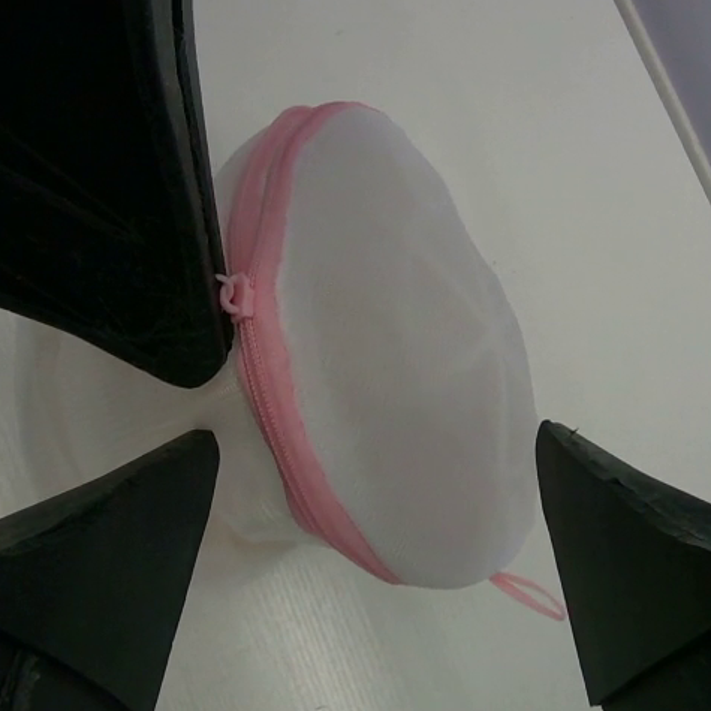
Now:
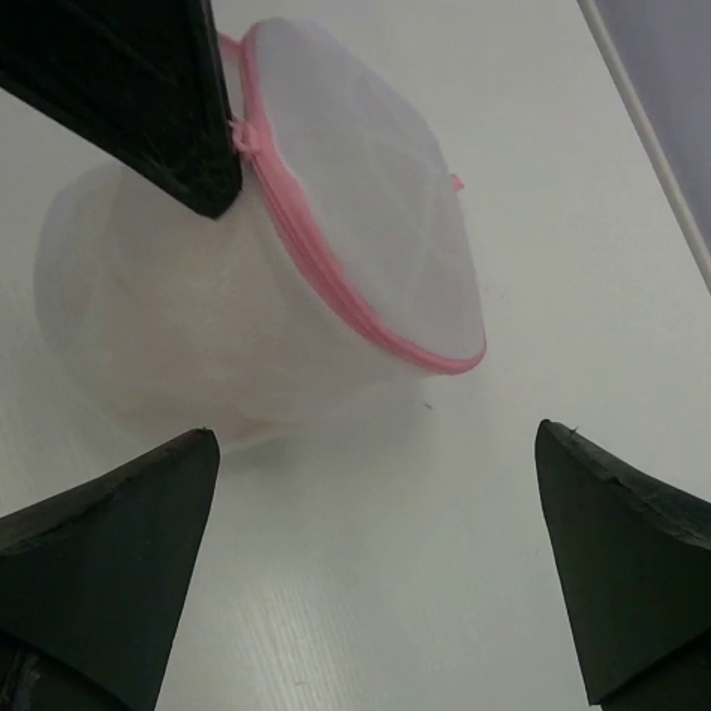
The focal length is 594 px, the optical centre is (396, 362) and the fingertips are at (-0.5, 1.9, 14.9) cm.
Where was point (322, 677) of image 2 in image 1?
[344, 699]
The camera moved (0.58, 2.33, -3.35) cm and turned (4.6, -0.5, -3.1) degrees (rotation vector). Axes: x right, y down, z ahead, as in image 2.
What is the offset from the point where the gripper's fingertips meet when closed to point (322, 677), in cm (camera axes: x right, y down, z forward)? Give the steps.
Same point in image 1: (344, 699)
Lens distortion: small
With the camera's turn undone = (344, 699) rotated by (-4.6, 0.5, 3.1) degrees = (326, 761)
Shift in y = 761 − 677 = 84 px
Pixels from centre = 761 − 362 = 399 px
Depth = (focal length × move down − pixels from centre × move ahead) ÷ shift = (594 × 2.33 − 399 × (-3.35)) ÷ 84 = (1384.02 − (-1336.65)) ÷ 84 = 2720.67 ÷ 84 = 32.4 cm
Right of the camera ≈ -4.1 cm
Down from the camera ≈ 17.4 cm
From the fingertips = (right, down, depth) − fingertips = (-4.1, 17.4, 32.4) − (-0.5, 1.9, 14.9) = (-3.6, 15.5, 17.5) cm
Is that point where the fingertips would close? no
